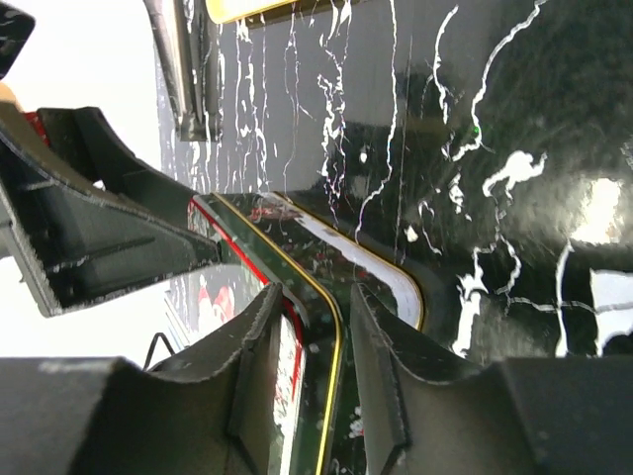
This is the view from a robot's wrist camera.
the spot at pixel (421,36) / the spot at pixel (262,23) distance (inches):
6
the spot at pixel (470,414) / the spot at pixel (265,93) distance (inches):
11
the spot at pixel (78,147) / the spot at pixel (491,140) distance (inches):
10
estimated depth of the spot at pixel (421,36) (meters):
0.15
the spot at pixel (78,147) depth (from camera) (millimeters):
248
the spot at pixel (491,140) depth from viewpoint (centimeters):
13
